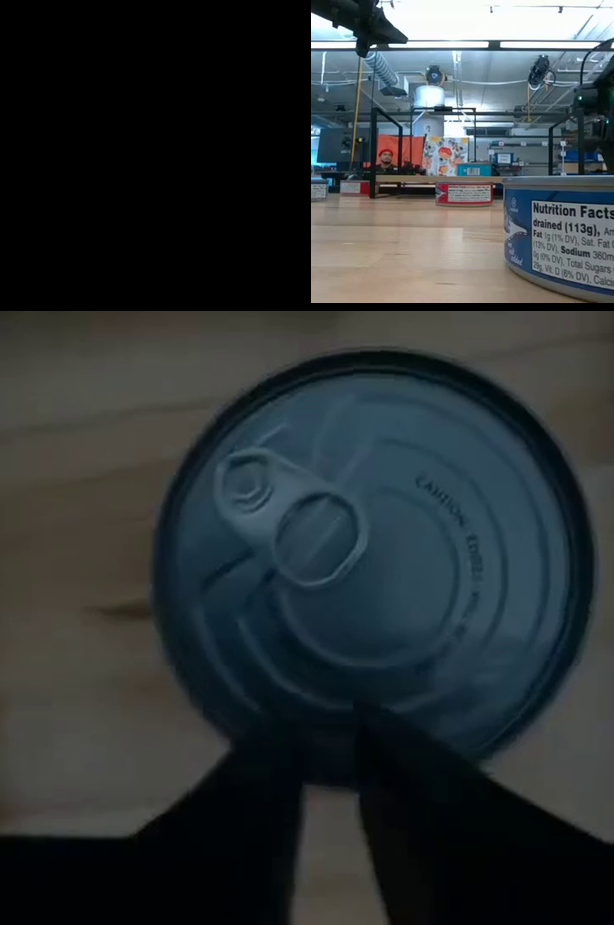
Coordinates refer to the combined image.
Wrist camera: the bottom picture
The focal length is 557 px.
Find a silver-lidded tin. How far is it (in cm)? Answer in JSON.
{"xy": [374, 552], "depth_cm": 11.0}
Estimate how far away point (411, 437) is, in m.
0.107
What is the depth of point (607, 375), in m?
0.138
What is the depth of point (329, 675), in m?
0.111
